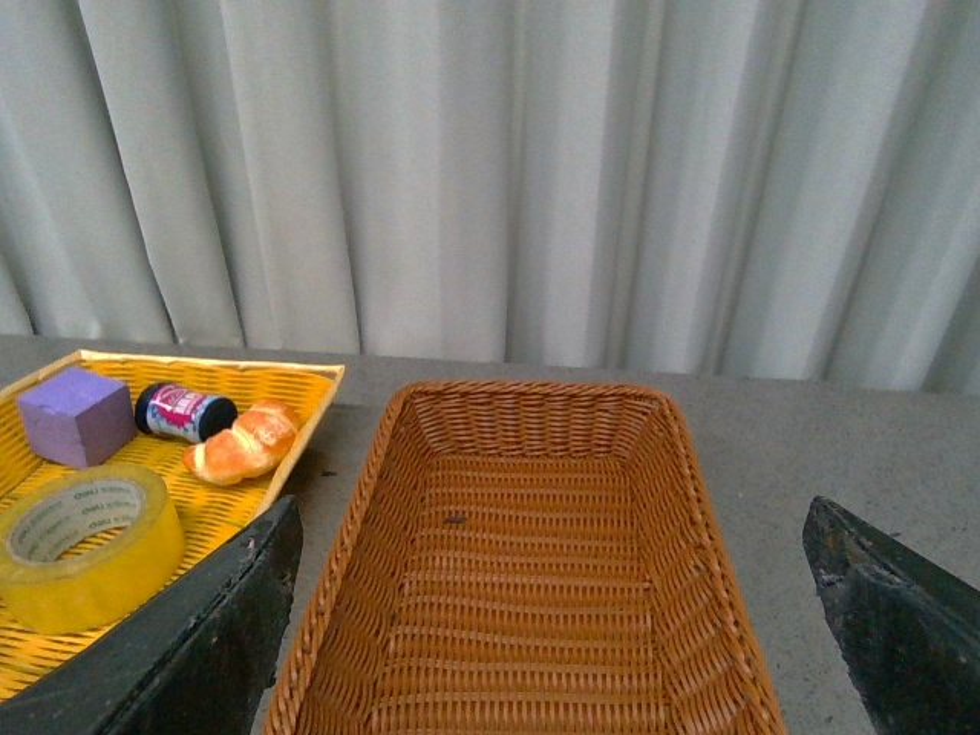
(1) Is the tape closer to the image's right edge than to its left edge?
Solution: no
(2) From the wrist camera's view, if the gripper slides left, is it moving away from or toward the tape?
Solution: toward
